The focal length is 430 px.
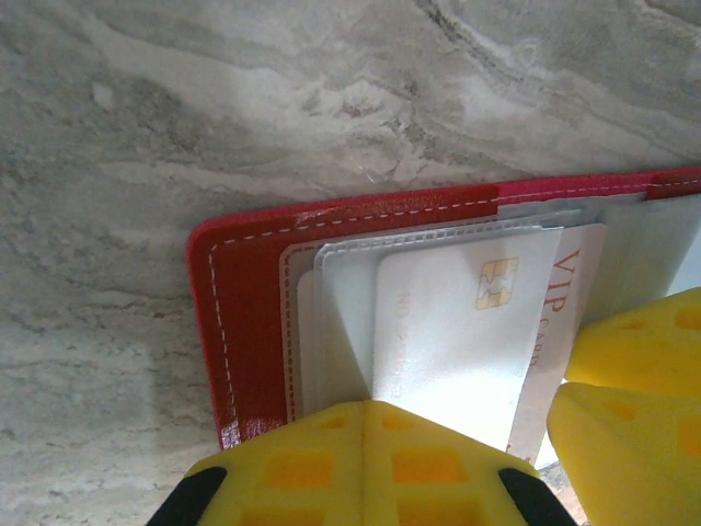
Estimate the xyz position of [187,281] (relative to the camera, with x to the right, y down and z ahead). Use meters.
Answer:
(-0.028, 0.003, 0.070)

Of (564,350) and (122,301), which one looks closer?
(122,301)

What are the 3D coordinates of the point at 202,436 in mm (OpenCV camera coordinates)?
(-32, 36, 88)

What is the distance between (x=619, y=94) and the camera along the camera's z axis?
8.7 cm

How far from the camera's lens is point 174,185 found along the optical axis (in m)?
0.063

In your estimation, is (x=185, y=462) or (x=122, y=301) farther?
(x=185, y=462)

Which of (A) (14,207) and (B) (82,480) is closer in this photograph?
(A) (14,207)

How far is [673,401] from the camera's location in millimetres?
80

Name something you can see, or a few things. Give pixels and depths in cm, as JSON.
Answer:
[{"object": "open red card holder", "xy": [246, 330], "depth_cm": 7.6}, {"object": "white VIP card", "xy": [460, 319], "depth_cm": 9.1}]

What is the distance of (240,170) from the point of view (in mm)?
65

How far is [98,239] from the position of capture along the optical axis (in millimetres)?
62

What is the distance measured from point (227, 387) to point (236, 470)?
20 millimetres

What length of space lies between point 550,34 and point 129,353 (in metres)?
0.091

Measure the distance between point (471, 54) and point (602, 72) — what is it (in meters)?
0.031

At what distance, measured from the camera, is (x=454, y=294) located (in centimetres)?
8.7

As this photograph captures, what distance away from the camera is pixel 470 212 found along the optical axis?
3.26 inches

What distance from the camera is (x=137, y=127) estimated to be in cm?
5.7
